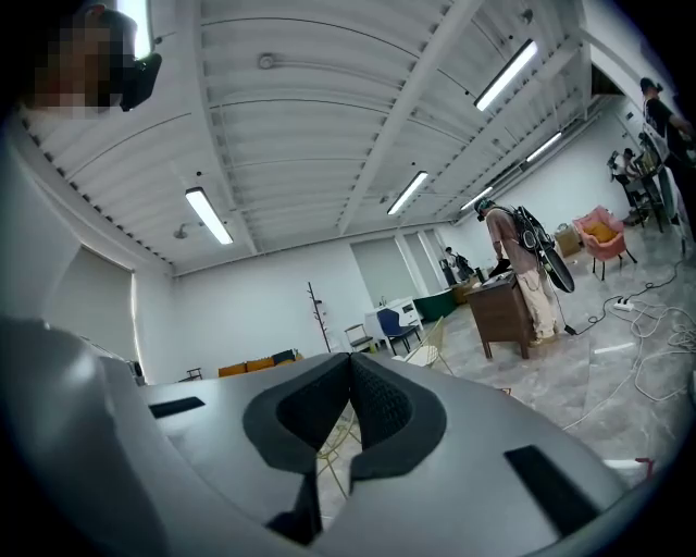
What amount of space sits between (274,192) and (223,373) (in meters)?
3.179

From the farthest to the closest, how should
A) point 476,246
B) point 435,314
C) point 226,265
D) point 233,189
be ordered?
point 476,246, point 435,314, point 226,265, point 233,189

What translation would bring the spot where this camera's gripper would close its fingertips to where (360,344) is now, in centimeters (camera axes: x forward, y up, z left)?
(258.6, -119.7, -20.0)

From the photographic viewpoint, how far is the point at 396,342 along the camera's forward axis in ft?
10.529

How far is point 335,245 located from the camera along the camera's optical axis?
12.837ft

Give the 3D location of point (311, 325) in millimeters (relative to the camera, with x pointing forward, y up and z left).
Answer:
(3156, -1080, 756)

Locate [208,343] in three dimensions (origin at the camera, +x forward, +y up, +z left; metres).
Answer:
(2.461, -1.387, 2.740)

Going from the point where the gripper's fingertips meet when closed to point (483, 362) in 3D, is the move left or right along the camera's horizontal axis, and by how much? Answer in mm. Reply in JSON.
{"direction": "right", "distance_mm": 1363}

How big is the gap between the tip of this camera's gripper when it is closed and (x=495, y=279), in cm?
185.7

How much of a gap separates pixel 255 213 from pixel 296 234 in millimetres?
1177

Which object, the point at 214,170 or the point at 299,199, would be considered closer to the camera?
the point at 214,170

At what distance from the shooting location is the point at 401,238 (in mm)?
4528

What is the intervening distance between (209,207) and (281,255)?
6.755 feet

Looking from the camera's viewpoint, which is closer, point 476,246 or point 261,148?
point 261,148

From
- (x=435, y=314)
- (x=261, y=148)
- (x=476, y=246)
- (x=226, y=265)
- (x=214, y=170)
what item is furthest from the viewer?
(x=476, y=246)

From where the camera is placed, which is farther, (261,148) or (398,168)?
(398,168)

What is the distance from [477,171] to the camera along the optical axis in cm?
295.0

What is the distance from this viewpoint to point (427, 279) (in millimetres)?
4431

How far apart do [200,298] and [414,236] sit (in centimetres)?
572.5

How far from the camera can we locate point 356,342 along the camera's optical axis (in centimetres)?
282.6

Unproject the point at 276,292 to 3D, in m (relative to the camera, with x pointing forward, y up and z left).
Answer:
(3.175, -0.411, 1.479)

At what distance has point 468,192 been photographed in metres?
3.741

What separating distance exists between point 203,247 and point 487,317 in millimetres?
4271

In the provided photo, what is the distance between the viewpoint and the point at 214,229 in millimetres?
1750

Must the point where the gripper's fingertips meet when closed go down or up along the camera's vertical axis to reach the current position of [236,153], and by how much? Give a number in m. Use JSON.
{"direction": "up", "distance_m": 1.307}

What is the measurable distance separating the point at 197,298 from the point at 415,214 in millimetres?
5757

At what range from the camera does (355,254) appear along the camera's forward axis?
404.3 cm
